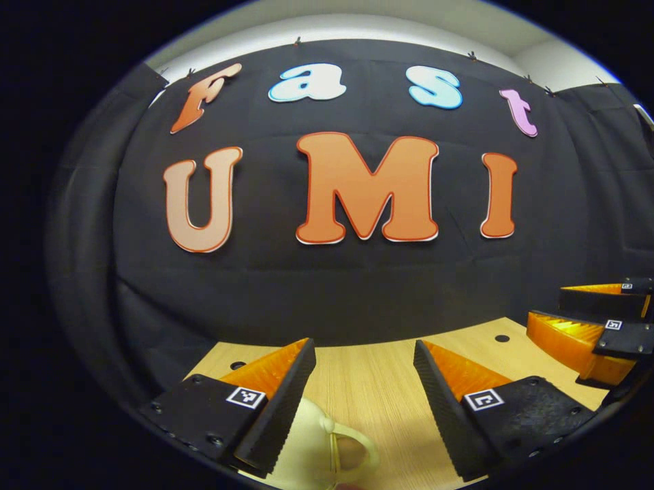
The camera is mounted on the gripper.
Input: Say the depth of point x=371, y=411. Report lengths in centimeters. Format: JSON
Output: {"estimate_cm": 33.5}
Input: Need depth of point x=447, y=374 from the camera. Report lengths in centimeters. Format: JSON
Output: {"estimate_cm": 7.5}
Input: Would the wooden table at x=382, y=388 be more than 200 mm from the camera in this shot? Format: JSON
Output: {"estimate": true}
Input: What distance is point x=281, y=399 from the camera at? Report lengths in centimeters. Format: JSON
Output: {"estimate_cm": 6.6}
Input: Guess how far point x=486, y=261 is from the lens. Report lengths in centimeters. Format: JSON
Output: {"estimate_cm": 52.6}
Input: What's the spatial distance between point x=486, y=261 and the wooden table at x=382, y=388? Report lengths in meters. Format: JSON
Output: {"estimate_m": 0.507}
